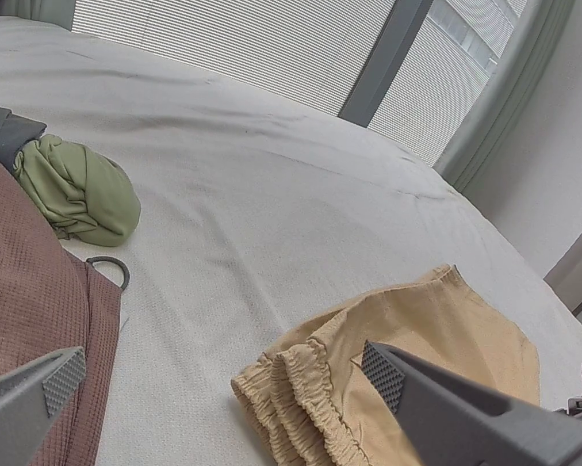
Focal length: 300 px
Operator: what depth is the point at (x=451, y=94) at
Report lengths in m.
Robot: 1.571 metres
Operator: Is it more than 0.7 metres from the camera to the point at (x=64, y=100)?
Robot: no
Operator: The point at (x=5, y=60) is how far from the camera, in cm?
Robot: 32.8 centimetres
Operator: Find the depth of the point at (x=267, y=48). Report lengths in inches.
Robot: 44.1 inches
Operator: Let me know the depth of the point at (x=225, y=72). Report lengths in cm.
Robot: 111.5 centimetres
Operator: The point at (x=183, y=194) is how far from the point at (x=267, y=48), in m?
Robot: 1.083 metres
